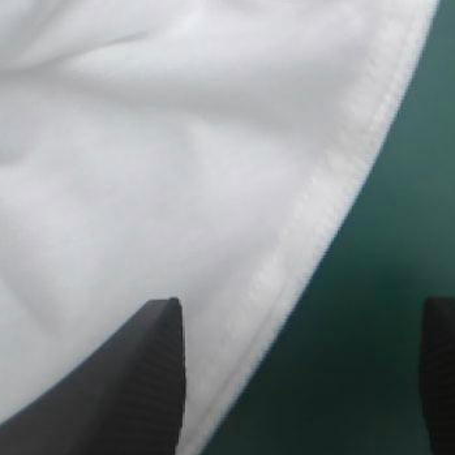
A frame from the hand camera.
Would moving the gripper 4.9 centimeters in its pointing direction leave it still before the stitched hem @ (331, 181)?
A: Yes B: No
Answer:
B
Which vertical way does the arm shift, in its camera's picture, to aim straight at the stitched hem @ (331, 181)?
A: down B: up
Answer:
B
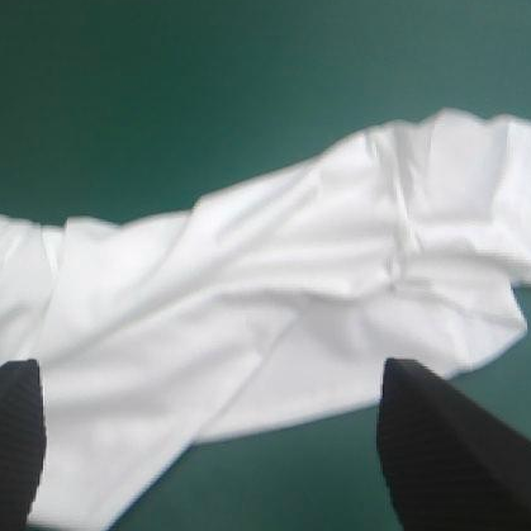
Would moving the gripper 10 centimeters in its pointing direction leave it still before the T-shirt @ (278, 283)?
A: No B: Yes
Answer:
B
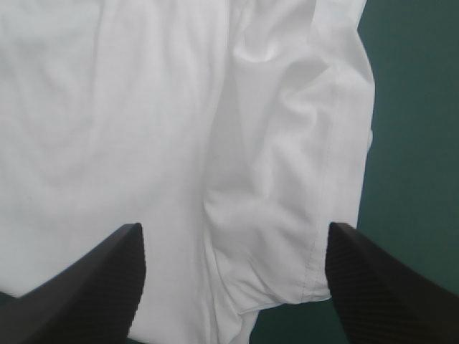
Would moving the gripper 20 centimeters in its pointing direction leave it still before the sleeve hem @ (326, 179)?
A: No B: Yes
Answer:
A
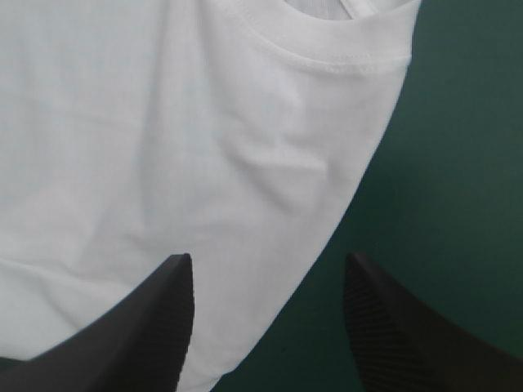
Would moving the gripper 5 centimeters in its pointing direction leave it still before the T-shirt @ (164, 139)?
A: No B: Yes
Answer:
B
